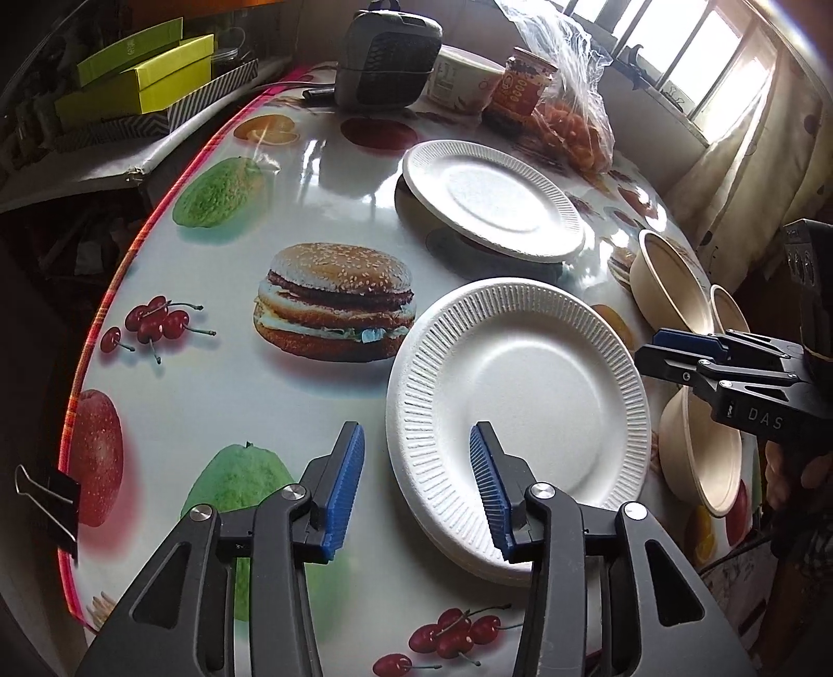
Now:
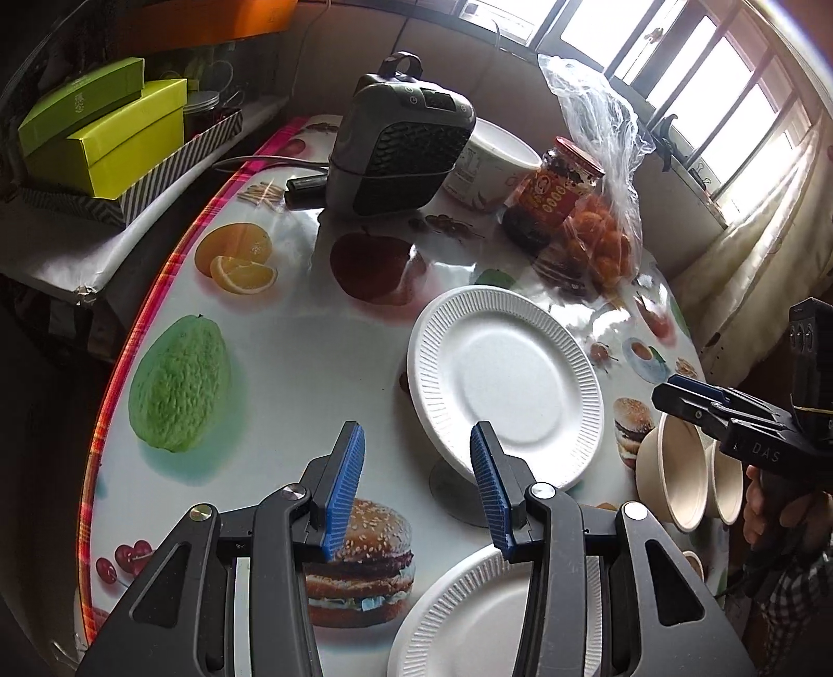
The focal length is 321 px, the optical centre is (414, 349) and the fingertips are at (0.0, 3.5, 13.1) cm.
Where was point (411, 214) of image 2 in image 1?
[402, 109]
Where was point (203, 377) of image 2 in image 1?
[240, 185]
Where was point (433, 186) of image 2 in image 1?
[418, 84]
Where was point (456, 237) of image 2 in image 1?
[443, 123]
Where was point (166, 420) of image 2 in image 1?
[205, 210]
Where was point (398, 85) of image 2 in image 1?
[382, 12]
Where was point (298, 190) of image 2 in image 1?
[312, 97]
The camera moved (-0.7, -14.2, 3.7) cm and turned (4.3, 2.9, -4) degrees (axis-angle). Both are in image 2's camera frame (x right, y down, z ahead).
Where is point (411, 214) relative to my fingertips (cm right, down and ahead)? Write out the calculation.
Same point in image 1: (402, 109)
Lens distortion: too large to triangulate
Estimated depth ~ 31.1 cm
Right of the camera ~ -0.4 cm
Down from the camera ~ -13.9 cm
From the fingertips = (right, down, depth) - fingertips = (-0.4, -13.9, 31.1) - (0.0, 3.5, 13.1) = (-0.4, -17.4, 18.0) cm
If I closed now, would that point be between the fingertips? no
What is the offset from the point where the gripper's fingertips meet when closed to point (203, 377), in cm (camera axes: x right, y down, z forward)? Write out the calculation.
Same point in image 1: (240, 185)
Lens distortion: too large to triangulate
Estimated depth ~ 16.8 cm
Right of the camera ~ -13.2 cm
Down from the camera ~ 1.7 cm
From the fingertips = (right, down, depth) - fingertips = (-13.2, 1.7, 16.8) - (0.0, 3.5, 13.1) = (-13.2, -1.8, 3.7) cm
If I closed now, would that point be between the fingertips? no
